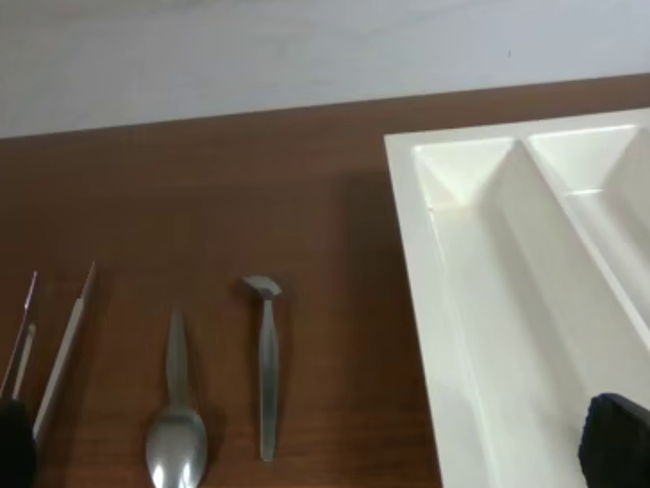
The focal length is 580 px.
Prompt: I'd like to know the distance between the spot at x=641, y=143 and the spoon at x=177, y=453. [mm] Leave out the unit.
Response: 351

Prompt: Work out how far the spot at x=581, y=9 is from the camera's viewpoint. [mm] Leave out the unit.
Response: 552

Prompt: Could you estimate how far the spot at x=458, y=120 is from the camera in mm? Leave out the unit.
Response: 542

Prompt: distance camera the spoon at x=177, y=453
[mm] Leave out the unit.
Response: 262

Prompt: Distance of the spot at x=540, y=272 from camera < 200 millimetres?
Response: Nope.

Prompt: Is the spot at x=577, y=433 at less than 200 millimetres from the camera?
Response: Nope.

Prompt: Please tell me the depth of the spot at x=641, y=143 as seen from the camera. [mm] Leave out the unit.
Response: 395

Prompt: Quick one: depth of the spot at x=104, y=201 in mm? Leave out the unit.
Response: 493

